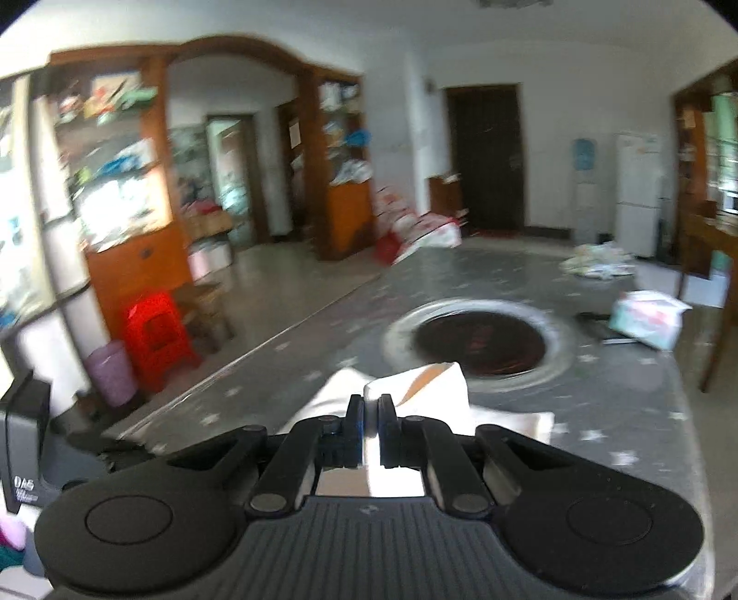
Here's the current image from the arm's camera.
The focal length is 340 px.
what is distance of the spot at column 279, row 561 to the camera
approx. 3.9 centimeters
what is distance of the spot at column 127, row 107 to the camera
approx. 138.3 centimeters
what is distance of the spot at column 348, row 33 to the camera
approx. 293.8 centimeters
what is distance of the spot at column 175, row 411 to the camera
approx. 41.4 centimeters
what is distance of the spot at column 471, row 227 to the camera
approx. 432.1 centimeters
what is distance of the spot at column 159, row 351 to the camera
approx. 160.0 centimeters
